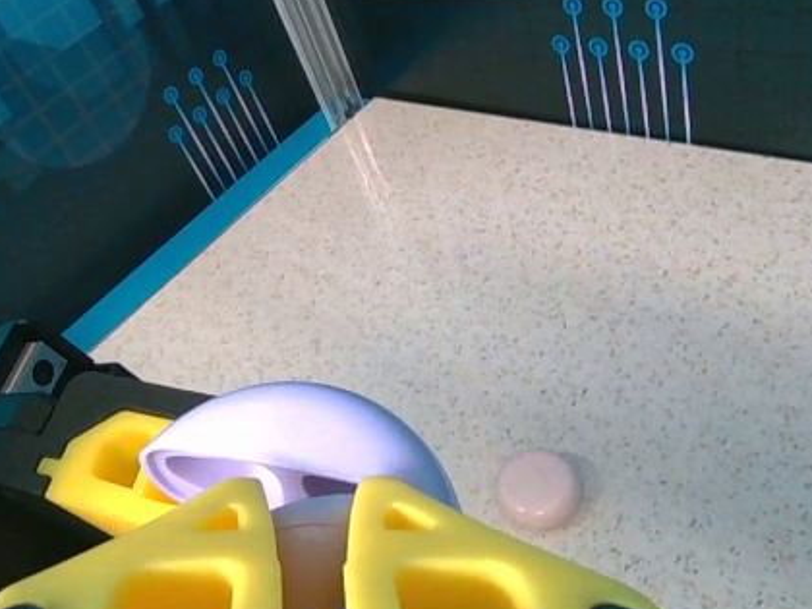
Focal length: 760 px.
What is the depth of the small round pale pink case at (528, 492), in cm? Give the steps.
Actual span ≈ 4.8 cm
Opposite edges: (497, 492), (582, 492)
Apparent span = 582 − 497 = 85 px
Distance from the camera = focal length × actual span / apparent span = 760 × 4.8 / 85 = 42.9 cm
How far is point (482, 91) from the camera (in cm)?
79.4
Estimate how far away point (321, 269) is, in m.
0.708
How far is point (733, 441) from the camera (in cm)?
44.0
